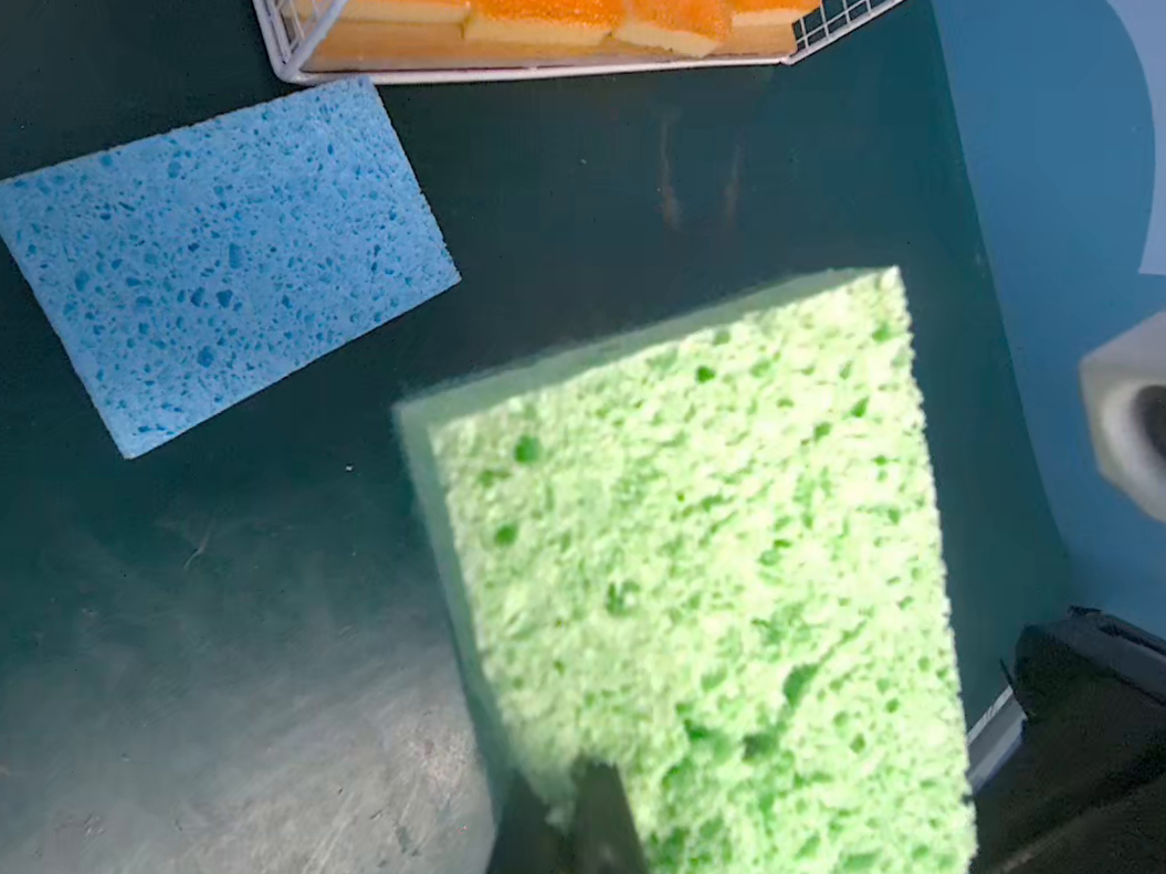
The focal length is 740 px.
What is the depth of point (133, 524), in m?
0.209
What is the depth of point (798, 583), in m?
0.095
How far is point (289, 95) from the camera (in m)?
0.248
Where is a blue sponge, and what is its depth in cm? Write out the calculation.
Pixel: (213, 261)
Endpoints: (52, 326), (401, 146)
Apparent size = √((401 − 52)² + (326 − 146)²) = 393 px
True size ≈ 11.5 cm
Depth = focal length × true size / apparent size = 740 × 11.5 / 393 = 21.7 cm
